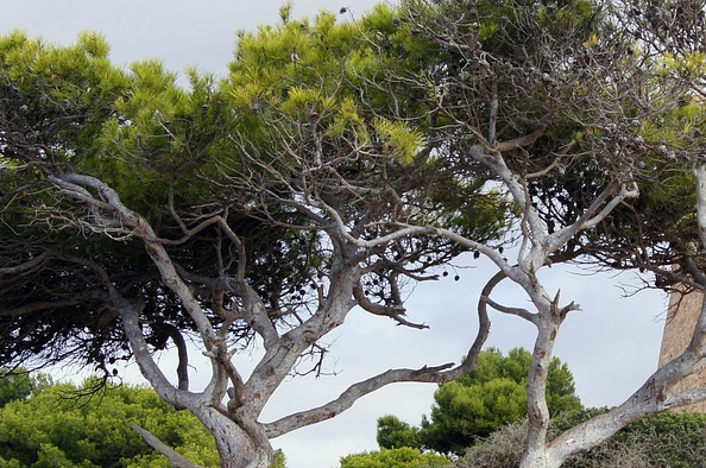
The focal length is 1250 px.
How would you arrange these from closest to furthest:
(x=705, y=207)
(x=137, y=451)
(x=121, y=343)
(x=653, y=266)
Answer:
(x=705, y=207), (x=653, y=266), (x=121, y=343), (x=137, y=451)

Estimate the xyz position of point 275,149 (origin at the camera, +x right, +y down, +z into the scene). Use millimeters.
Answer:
(-642, -712, 10697)

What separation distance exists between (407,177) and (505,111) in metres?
1.10

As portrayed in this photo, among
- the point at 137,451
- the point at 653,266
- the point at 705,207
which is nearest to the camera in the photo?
the point at 705,207

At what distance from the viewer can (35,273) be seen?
42.6ft

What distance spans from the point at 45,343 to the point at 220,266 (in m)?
3.40

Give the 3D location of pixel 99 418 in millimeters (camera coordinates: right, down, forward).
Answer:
(-5002, 3683, 25591)

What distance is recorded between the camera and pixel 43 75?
36.2 feet

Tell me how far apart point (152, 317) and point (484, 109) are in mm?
4711

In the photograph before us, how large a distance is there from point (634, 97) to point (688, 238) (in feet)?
7.81

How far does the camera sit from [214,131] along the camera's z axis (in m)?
11.2

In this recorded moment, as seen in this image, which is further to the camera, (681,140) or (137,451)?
(137,451)

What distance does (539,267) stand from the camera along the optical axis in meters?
10.2

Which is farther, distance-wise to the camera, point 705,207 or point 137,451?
point 137,451

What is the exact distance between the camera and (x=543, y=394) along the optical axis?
9529mm

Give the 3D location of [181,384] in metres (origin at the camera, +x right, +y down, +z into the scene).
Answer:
(-1.63, 1.45, 12.28)

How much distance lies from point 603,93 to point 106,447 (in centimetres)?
1793

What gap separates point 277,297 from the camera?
543 inches

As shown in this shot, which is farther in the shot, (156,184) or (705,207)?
(156,184)

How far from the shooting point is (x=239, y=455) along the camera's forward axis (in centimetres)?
1053

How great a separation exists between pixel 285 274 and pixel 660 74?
16.7ft

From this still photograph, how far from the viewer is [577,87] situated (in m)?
10.4

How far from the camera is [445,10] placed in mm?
10981
